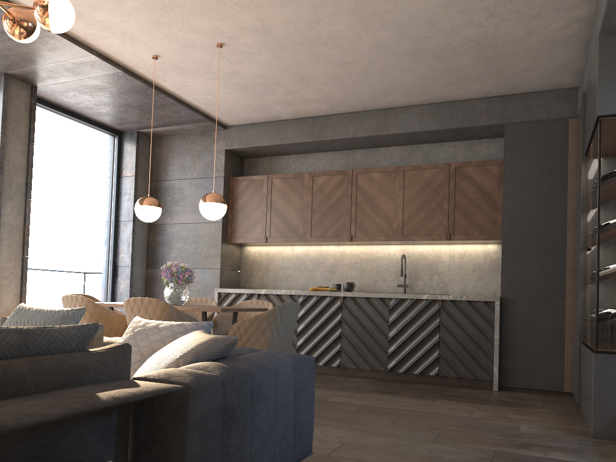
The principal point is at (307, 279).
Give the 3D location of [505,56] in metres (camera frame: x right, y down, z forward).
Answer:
(1.74, -1.96, 4.68)

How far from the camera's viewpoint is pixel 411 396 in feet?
16.0

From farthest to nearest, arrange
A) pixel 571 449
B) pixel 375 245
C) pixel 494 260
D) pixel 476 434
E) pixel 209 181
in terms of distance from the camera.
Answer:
1. pixel 209 181
2. pixel 375 245
3. pixel 494 260
4. pixel 476 434
5. pixel 571 449

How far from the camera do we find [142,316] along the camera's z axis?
3.80m

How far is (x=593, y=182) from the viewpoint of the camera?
3937 millimetres

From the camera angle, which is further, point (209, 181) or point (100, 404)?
point (209, 181)

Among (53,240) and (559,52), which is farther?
(53,240)

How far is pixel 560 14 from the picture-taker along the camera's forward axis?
3970 millimetres

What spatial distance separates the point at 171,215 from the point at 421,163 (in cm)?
334

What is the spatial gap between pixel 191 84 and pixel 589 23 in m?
3.68

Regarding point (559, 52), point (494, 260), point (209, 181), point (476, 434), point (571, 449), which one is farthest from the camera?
point (209, 181)

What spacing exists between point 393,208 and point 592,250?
2537 mm

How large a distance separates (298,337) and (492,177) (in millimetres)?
2801

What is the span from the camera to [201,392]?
71.8 inches

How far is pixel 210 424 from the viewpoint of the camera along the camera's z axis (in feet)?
6.08

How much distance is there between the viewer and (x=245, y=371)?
83.8 inches

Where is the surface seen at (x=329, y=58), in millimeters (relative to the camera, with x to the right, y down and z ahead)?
(194, -2012, 4836)

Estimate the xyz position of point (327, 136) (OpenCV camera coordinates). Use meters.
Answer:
(0.23, -1.70, 6.31)

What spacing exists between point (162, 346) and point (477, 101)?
450cm

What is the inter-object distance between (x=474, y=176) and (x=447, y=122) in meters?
0.65

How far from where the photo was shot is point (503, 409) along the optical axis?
443 cm

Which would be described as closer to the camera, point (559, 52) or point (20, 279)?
point (559, 52)

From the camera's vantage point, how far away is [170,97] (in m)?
5.83
